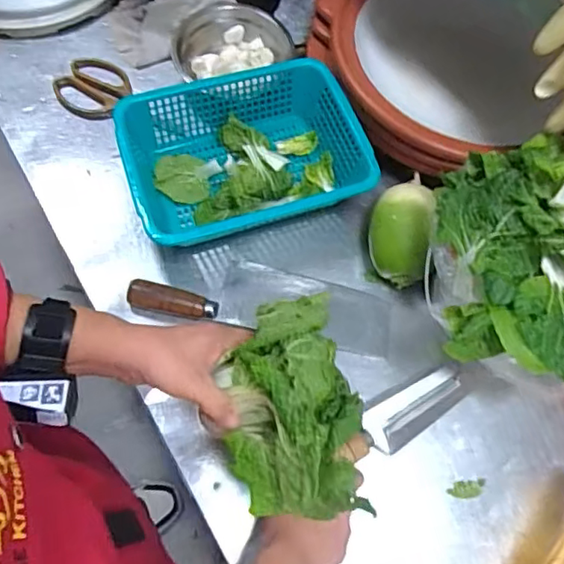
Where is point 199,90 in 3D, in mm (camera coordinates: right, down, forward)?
(-108, -251, 711)

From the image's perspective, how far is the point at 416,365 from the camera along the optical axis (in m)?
0.694

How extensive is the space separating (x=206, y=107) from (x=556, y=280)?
47.5 cm

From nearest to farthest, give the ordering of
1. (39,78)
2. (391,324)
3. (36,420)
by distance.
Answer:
(36,420) < (391,324) < (39,78)

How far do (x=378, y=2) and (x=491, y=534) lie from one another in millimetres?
680

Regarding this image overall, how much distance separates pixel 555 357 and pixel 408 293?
0.806 ft

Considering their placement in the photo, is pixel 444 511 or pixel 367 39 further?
pixel 367 39

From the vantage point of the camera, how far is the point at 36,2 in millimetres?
790

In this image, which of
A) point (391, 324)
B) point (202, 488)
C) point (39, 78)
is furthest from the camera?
point (39, 78)

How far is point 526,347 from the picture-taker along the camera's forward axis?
0.505 m

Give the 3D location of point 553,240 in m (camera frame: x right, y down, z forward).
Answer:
(0.238, -0.039, 0.505)

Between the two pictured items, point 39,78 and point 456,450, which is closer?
point 456,450

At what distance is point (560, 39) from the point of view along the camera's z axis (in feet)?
1.677

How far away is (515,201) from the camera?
52.9 cm

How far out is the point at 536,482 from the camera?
66.1 cm

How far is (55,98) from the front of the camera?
0.779 m

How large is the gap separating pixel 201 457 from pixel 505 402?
347mm

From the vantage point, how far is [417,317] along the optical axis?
2.394ft

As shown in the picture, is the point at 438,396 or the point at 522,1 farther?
the point at 522,1

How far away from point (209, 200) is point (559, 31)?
0.439 m

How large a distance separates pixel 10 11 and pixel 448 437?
82.0 cm

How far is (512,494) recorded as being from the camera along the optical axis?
2.152 ft

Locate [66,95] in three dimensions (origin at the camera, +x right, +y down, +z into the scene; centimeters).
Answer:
(-30.9, -26.8, 78.1)
